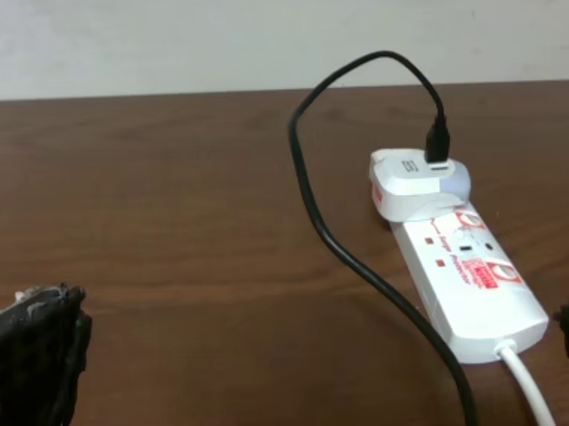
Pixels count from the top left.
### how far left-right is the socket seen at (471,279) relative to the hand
Right by 9.4 cm

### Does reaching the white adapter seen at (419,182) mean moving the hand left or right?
Right

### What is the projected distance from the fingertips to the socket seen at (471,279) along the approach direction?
16.7 cm

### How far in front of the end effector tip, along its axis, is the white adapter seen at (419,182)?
23.3 cm

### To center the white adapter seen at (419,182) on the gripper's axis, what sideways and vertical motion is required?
Right by 7.1 cm / down by 8.9 cm

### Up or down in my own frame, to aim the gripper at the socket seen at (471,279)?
Down

